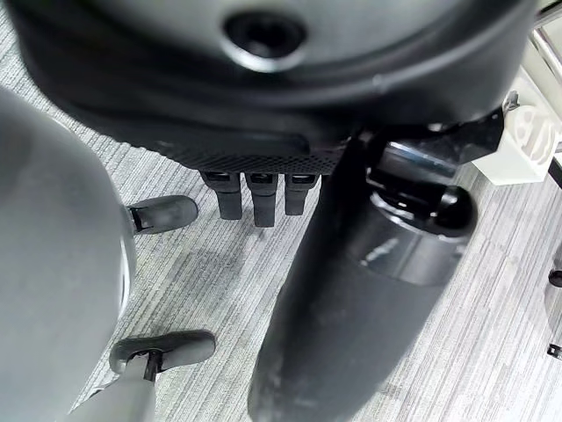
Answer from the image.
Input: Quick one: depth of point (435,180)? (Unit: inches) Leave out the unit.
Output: 2.4
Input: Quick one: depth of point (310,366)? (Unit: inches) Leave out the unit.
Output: 3.0
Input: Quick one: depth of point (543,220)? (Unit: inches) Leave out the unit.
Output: 36.5
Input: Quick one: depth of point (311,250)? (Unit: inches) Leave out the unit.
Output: 2.8
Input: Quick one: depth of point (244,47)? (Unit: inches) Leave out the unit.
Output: 1.8
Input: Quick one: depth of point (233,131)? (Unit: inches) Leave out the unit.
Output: 2.4
